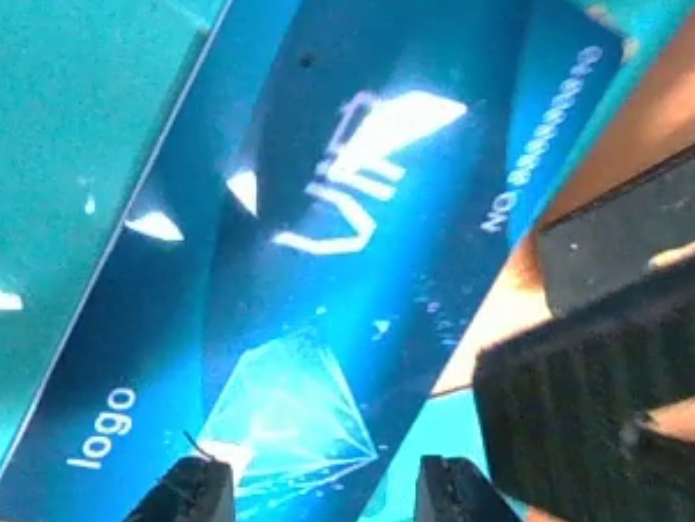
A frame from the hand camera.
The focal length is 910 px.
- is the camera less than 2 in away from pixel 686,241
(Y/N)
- N
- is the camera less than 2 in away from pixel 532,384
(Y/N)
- N
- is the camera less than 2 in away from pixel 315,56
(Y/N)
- N
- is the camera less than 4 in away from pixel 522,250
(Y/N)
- N
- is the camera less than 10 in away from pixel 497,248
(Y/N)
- Y
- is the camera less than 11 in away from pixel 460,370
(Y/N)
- Y
